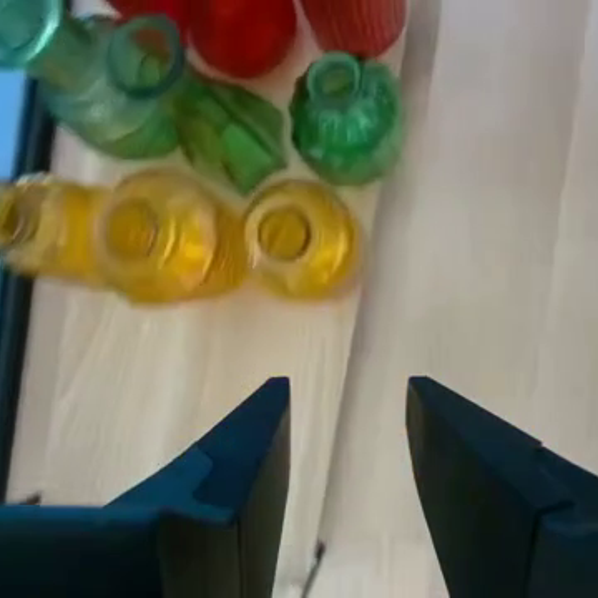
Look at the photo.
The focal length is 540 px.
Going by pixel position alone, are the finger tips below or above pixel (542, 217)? The finger tips appear below pixel (542, 217) in the image.
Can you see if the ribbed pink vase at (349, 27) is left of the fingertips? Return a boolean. False
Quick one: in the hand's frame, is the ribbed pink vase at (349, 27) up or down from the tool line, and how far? For the arm to point straight at the ribbed pink vase at (349, 27), its up/down shift in the gripper's frame is 3.9 inches up.
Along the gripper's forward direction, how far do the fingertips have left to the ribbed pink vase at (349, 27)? Only counting the approach direction, the ribbed pink vase at (349, 27) is forward of the fingertip plane by 9.2 inches.
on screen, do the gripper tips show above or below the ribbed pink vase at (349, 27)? In the image, the gripper tips are below the ribbed pink vase at (349, 27).
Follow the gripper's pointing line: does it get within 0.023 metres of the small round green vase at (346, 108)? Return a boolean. False
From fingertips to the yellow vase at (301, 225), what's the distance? Measured at the fingertips, my distance to the yellow vase at (301, 225) is 5.9 inches.
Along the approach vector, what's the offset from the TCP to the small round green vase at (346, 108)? Measured along the approach axis, the fingertips are short of the small round green vase at (346, 108) by 7.3 inches.
